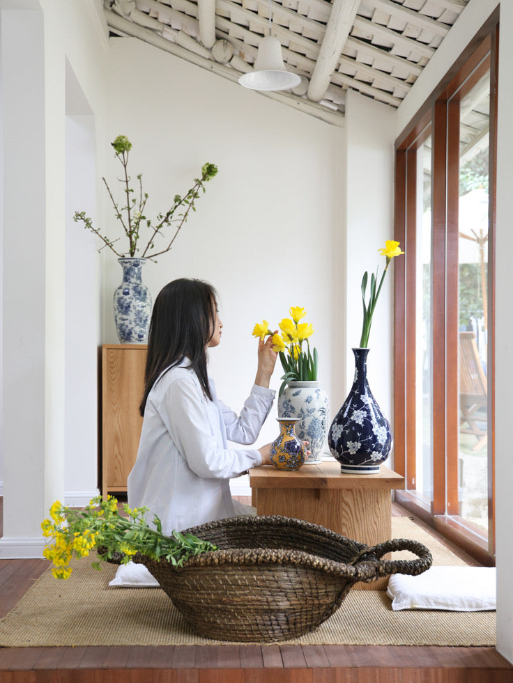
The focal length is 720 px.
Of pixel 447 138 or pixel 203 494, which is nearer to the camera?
pixel 203 494

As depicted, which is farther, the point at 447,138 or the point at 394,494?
the point at 394,494

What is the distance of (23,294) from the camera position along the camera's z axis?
2.75 meters

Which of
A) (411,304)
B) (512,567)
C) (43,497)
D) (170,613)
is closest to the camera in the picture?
(512,567)

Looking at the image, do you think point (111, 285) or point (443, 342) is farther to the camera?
point (111, 285)

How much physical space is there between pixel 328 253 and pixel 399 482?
2.68 m

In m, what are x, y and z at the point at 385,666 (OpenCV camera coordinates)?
(0.30, 0.77, 1.69)

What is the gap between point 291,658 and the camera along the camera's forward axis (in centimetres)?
171

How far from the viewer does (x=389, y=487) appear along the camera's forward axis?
7.06 feet

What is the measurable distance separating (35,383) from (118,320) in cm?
141

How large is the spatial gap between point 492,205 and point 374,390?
184cm

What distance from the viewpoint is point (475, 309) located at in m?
3.08

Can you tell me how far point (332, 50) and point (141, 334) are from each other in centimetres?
190

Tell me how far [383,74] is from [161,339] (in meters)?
2.60

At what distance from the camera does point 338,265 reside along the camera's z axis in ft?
15.2

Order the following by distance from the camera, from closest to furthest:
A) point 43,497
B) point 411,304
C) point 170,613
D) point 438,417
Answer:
1. point 170,613
2. point 43,497
3. point 438,417
4. point 411,304

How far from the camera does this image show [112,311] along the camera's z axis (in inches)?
177

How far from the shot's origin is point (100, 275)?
4.29m

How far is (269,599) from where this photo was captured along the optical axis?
5.62ft

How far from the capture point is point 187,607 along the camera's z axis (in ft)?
5.96

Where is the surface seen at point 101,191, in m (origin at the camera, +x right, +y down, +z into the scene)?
(-0.95, -0.92, 4.37)

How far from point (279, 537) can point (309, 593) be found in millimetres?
340

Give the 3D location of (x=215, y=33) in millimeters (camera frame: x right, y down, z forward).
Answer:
(-253, -1910, 4431)
